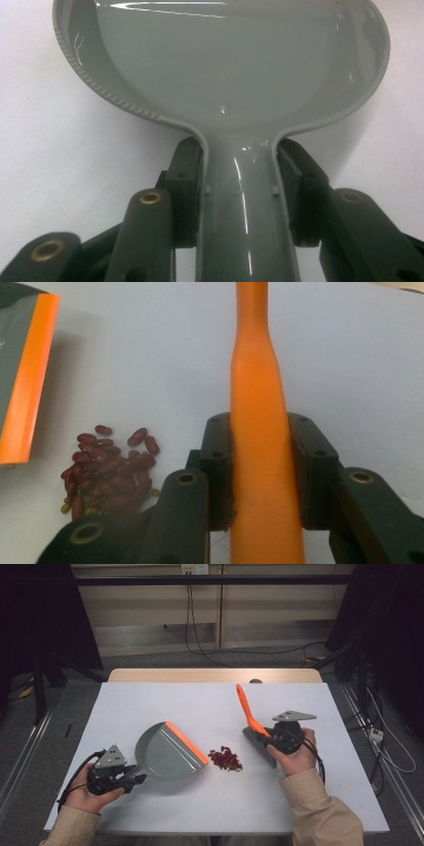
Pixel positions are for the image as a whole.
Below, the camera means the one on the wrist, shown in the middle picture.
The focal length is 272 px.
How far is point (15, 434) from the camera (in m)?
0.172
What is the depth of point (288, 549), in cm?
6.9
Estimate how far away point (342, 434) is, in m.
0.187
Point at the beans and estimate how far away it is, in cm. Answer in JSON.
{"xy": [109, 469], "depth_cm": 17.6}
